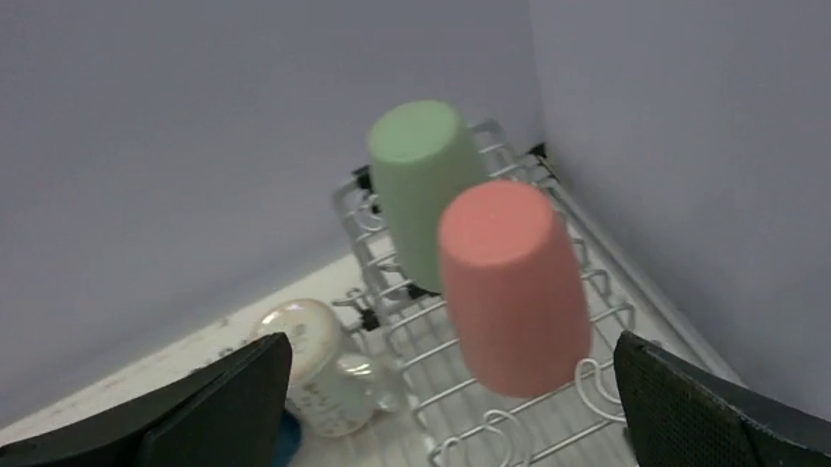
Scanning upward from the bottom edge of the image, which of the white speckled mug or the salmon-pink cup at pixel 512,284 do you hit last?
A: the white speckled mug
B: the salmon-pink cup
B
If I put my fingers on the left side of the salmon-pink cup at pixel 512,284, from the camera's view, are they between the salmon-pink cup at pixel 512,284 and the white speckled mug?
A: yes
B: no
A
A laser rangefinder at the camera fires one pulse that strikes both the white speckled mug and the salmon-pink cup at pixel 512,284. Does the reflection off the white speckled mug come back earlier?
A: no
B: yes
A
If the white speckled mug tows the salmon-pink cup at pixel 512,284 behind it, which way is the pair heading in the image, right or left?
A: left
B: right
A
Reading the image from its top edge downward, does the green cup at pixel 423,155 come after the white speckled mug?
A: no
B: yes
A
